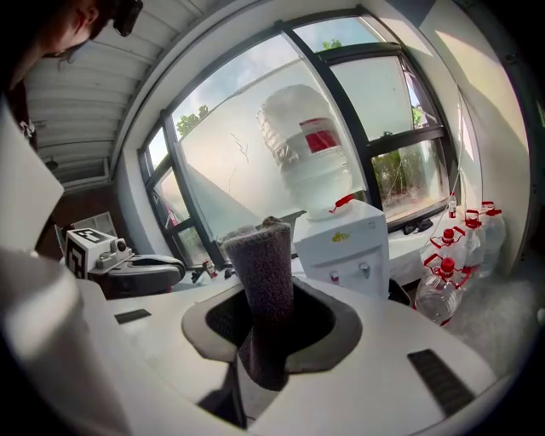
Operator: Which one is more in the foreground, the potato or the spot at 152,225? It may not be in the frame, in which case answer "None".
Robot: None
Operator: Is the spot at 179,192 located more distant from the camera compared to the spot at 162,284?
Robot: yes
Operator: Ranking the spot at 385,225 and the spot at 209,224 by distance from the camera, which comes out farther?
Robot: Given the spot at 385,225 and the spot at 209,224, the farther one from the lens is the spot at 209,224.
Operator: Can you see the dark grey cloth?
Robot: yes
